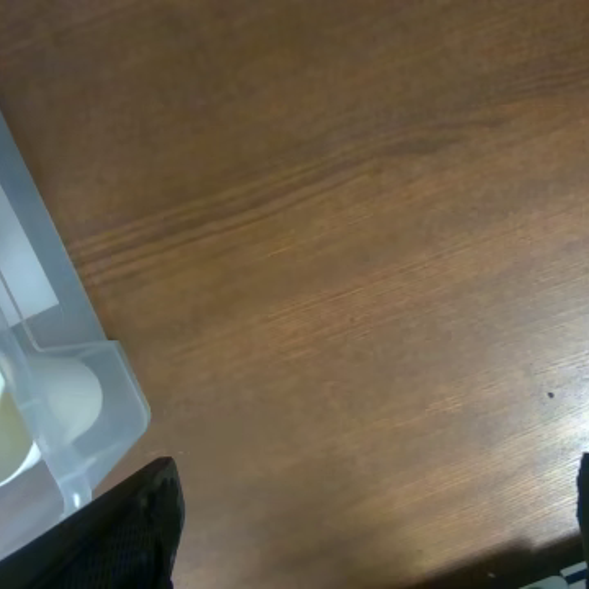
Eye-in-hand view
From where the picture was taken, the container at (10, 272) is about 39 centimeters away.
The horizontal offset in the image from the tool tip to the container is 26 centimeters left.
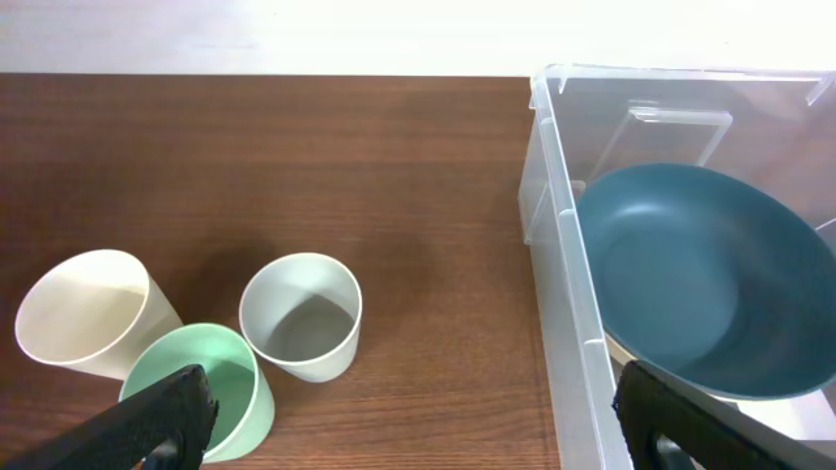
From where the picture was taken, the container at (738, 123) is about 37 centimeters away.
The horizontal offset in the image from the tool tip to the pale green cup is 14 centimeters left.
